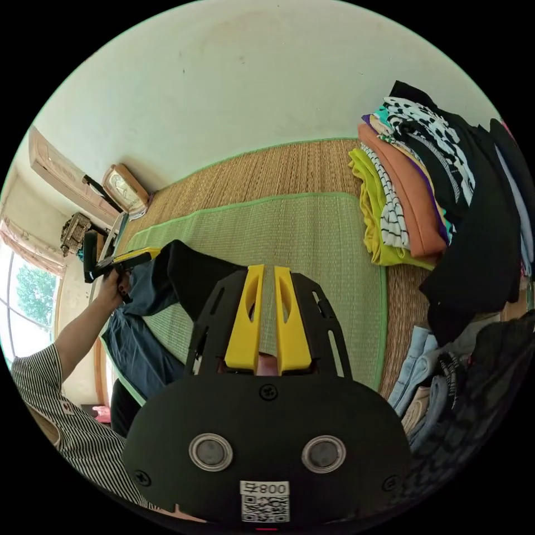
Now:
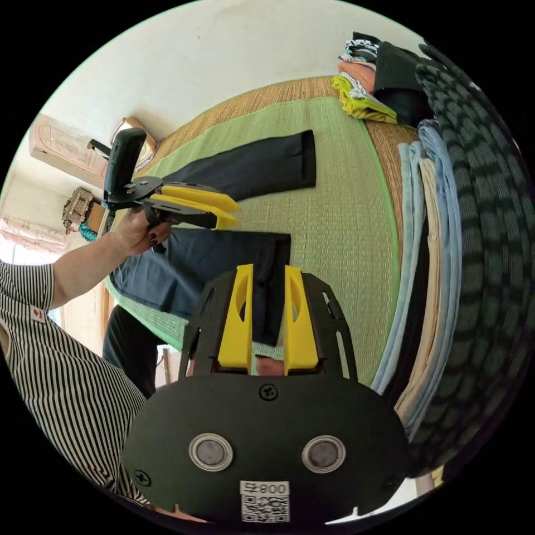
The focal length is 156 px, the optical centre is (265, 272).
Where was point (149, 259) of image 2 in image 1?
[148, 367]
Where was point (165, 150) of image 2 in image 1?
[157, 210]
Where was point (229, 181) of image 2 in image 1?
hidden
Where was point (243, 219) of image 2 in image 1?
hidden
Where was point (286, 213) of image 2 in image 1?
hidden
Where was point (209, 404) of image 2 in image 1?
on the gripper
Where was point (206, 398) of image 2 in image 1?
on the gripper
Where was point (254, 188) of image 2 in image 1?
hidden
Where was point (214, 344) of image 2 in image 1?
on the gripper
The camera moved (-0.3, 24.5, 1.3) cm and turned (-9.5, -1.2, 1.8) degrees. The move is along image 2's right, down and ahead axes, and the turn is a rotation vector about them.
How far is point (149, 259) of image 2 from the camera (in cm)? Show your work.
Match in image 1: (148, 367)
Lens distortion: too large to triangulate
Depth ≈ 34.0 cm
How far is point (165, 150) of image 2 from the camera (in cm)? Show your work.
Match in image 1: (157, 210)
Lens distortion: too large to triangulate
Depth ≈ 52.9 cm
